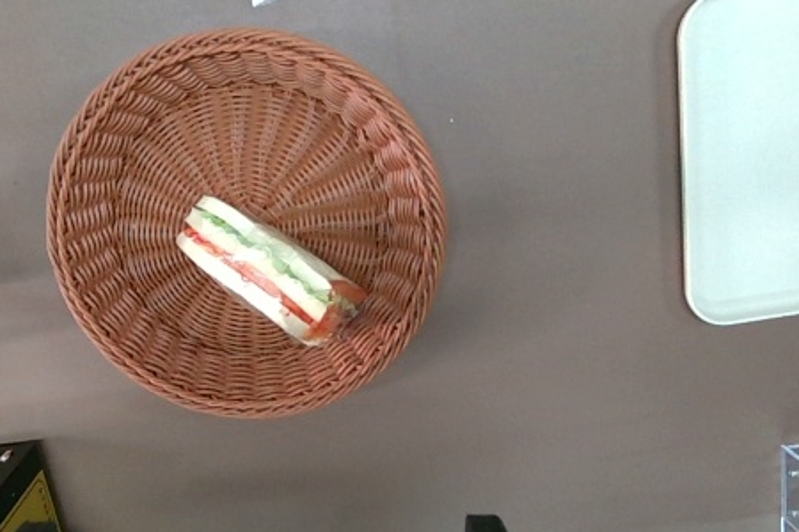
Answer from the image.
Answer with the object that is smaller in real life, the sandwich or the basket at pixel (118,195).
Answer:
the sandwich
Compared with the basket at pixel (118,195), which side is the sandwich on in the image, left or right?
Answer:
right
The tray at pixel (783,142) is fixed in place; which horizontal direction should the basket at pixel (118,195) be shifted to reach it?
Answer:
right
